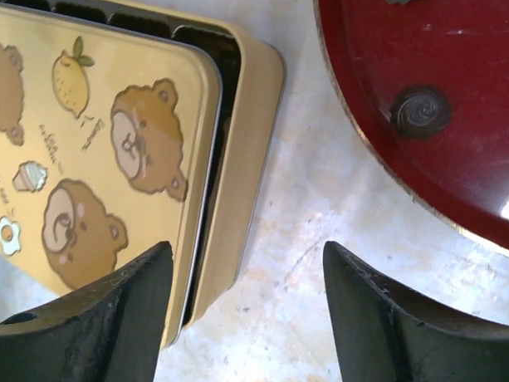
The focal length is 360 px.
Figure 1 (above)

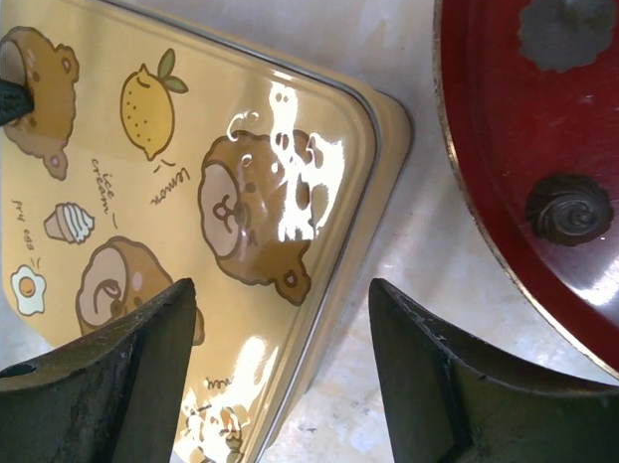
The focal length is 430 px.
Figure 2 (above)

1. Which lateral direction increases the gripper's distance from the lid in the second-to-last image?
Right.
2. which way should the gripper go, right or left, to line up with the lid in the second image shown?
Left.
